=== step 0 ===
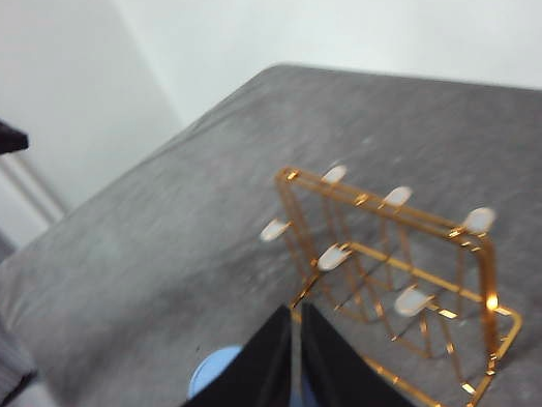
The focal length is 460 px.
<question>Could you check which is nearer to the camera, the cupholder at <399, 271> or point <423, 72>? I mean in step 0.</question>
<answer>the cupholder at <399, 271></answer>
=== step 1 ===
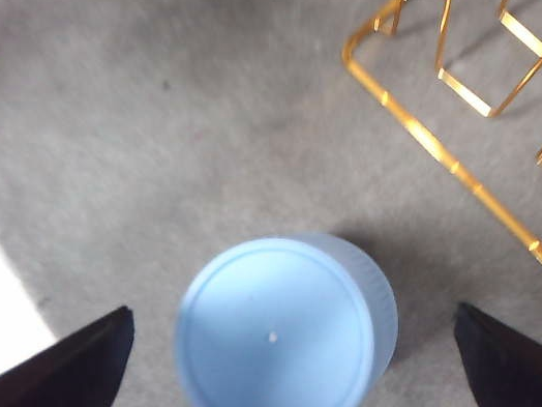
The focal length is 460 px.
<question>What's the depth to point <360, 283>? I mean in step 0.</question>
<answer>around 557 mm</answer>
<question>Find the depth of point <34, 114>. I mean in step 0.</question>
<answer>around 1317 mm</answer>
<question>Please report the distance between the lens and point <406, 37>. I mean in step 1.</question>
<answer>around 294 mm</answer>
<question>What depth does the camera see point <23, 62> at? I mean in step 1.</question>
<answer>around 338 mm</answer>
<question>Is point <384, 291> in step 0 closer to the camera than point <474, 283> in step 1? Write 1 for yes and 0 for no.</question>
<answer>0</answer>
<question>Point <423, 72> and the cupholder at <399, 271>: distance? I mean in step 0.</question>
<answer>around 464 mm</answer>
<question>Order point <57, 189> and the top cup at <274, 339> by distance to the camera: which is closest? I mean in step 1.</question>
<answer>the top cup at <274, 339></answer>
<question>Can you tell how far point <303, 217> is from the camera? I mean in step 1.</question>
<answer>around 282 mm</answer>
